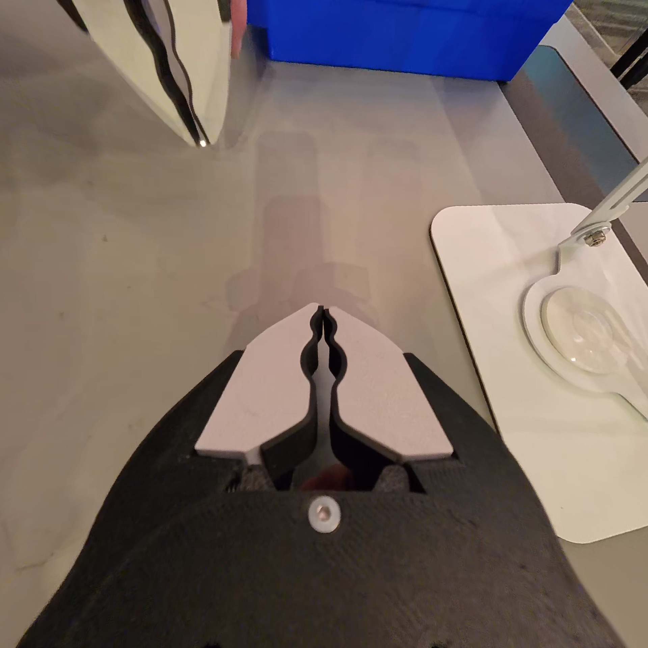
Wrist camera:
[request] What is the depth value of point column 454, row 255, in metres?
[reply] From where the picture was taken, point column 454, row 255 is about 0.203 metres away.
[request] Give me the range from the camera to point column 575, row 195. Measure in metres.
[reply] Point column 575, row 195 lies at roughly 0.252 metres from the camera.
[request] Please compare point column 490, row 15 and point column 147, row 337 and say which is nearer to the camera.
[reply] Of point column 490, row 15 and point column 147, row 337, nearest the camera position is point column 147, row 337.
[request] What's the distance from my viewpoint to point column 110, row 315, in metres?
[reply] In this image, the depth of point column 110, row 315 is roughly 0.158 metres.
